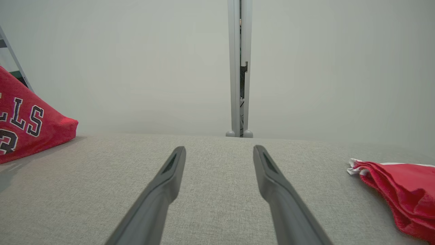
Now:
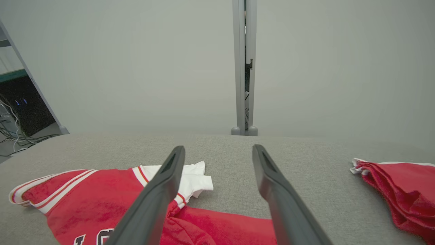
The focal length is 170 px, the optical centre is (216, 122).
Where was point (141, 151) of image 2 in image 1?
[127, 150]
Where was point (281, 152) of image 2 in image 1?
[275, 152]
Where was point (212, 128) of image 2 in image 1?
[206, 131]
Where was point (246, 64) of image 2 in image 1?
[241, 66]
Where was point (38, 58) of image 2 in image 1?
[32, 58]
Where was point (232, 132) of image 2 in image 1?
[227, 137]
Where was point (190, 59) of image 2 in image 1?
[184, 61]
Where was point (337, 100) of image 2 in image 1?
[333, 105]
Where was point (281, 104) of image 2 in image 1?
[276, 108]
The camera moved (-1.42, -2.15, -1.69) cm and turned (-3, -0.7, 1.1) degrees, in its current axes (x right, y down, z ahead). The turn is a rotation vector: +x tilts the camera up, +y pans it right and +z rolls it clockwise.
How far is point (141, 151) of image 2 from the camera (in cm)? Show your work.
Match in image 1: (127, 150)
Lens distortion: small
Without the rotation = (127, 150) rotated by (3, 0.7, -1.1) degrees = (131, 142)
Disparity in x = 131 − 141 = -10 px
Pixels from centre = 131 − 216 = -85 px
Depth = (focal length × move right − pixels from centre × move ahead) ÷ disparity = (170 × (-1.42) − (-85) × (-1.69)) ÷ (-10) = (-241.4 − 143.65) ÷ (-10) = -385.05 ÷ (-10) = 38.5 cm
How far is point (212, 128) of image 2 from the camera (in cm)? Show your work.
Match in image 1: (206, 131)
Lens distortion: small
Without the rotation = (206, 131) rotated by (3, 0.7, -1.1) degrees = (208, 122)
Disparity in y = 122 − 128 = -6 px, too small to triangulate
Estimated depth ≈ 73.9 cm
